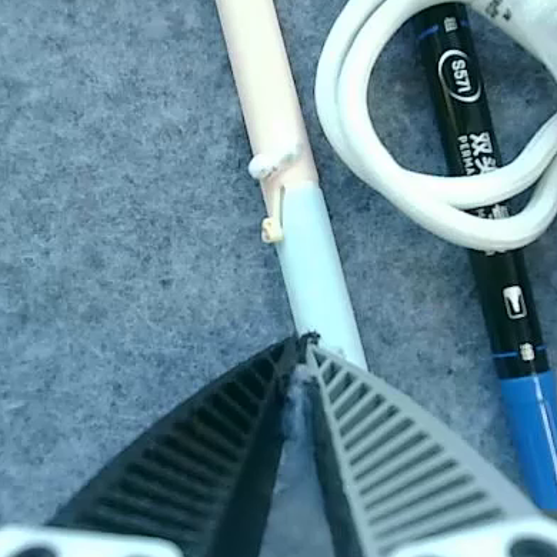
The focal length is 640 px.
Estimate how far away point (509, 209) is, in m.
0.124
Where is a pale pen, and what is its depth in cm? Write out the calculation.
Position in the image: (269, 84)
Endpoints: (251, 149), (305, 135)
Span in pixels = √((305 − 251)² + (149 − 135)²) = 56 px
Real span ≈ 1.1 cm
Depth = focal length × real span / span in pixels = 640 × 1.1 / 56 = 12.6 cm
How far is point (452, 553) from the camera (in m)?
0.075
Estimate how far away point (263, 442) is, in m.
0.107
